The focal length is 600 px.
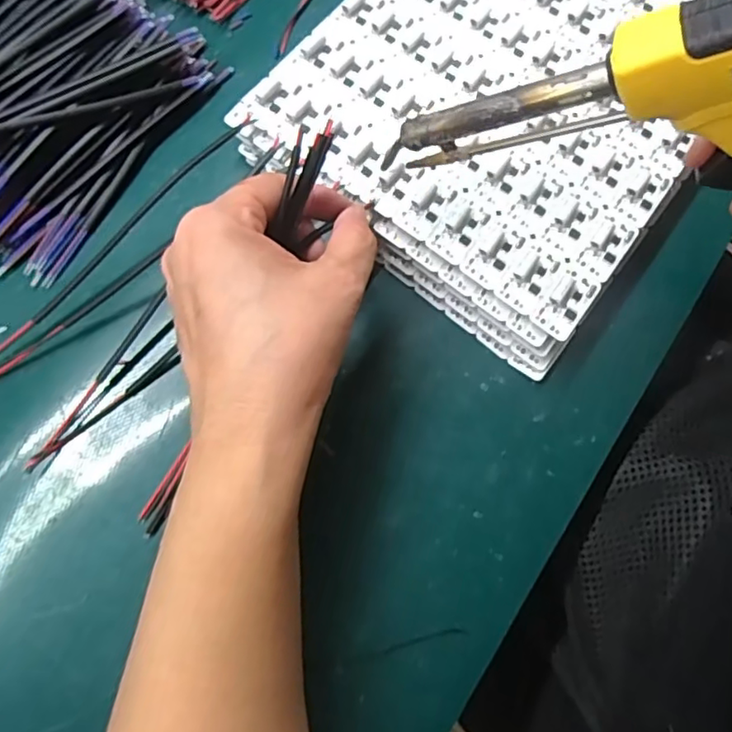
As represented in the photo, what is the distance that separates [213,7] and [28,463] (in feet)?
0.869

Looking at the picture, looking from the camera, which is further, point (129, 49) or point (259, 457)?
point (129, 49)

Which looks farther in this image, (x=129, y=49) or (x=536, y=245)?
(x=129, y=49)

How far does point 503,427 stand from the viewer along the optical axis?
11.36 inches

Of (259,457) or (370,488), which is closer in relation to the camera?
(259,457)

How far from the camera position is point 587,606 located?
0.325m

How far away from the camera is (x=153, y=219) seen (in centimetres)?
31.2

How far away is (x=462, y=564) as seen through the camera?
0.922ft

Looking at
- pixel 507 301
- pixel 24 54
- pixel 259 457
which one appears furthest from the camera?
pixel 24 54

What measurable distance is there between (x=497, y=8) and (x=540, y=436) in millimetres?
226

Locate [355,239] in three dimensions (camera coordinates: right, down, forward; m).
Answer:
(-0.003, -0.053, 0.241)

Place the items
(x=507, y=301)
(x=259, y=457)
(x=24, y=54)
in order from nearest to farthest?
(x=259, y=457)
(x=507, y=301)
(x=24, y=54)

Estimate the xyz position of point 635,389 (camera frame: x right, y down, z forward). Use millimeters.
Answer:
(135, 10, 291)

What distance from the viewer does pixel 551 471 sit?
0.935 feet

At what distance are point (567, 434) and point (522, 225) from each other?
0.102 m

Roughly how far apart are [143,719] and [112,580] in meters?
0.102

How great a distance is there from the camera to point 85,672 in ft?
0.929

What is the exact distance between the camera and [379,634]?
27.9 cm

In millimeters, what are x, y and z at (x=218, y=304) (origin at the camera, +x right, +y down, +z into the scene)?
(-49, -23, 209)

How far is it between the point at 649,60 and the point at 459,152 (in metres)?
0.086

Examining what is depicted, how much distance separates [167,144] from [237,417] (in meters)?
0.195

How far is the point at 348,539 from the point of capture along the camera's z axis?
0.935ft

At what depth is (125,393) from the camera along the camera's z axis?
11.62 inches
